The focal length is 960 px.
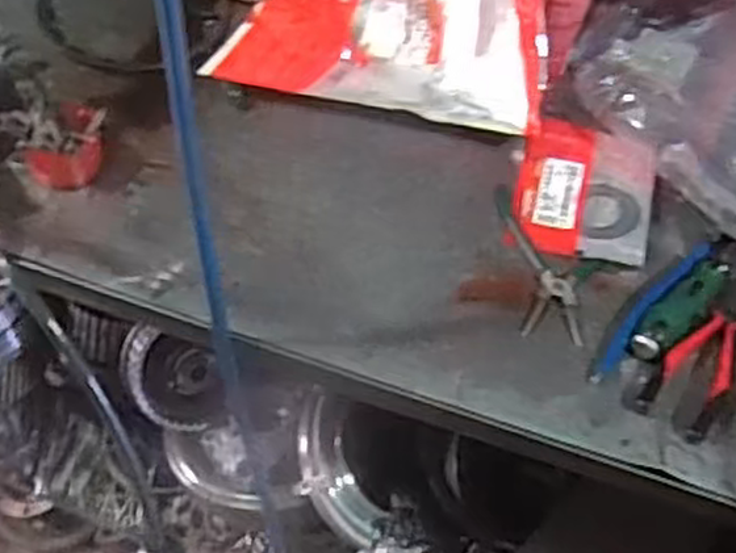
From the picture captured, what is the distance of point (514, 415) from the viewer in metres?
0.727

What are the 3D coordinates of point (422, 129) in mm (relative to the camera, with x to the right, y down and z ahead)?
(51, -138, 892)

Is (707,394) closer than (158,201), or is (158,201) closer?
(707,394)

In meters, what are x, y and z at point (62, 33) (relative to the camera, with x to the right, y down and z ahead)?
(-0.314, -0.250, 0.975)

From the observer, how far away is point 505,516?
39.34 inches

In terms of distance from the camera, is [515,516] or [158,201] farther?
[515,516]

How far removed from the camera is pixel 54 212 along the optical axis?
33.11 inches

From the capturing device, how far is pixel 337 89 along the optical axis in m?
0.924

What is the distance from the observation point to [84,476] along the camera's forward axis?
1194mm

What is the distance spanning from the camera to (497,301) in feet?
2.636

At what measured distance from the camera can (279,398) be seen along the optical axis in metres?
1.039

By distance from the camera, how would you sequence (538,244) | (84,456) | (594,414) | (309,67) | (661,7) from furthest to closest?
1. (84,456)
2. (661,7)
3. (309,67)
4. (538,244)
5. (594,414)

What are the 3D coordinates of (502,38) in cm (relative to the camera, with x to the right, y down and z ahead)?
(12.7, -22.5, 89.7)

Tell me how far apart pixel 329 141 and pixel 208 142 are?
0.116m

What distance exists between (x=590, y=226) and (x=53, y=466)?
0.723 m

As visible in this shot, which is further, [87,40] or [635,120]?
[87,40]

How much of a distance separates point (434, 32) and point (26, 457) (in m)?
0.694

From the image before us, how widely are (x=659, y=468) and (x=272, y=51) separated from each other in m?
0.545

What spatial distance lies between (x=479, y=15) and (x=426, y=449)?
1.466 ft

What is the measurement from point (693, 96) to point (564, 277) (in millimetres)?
298

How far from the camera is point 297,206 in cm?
85.5

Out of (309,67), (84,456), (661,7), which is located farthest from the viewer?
(84,456)

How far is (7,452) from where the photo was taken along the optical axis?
3.779 ft
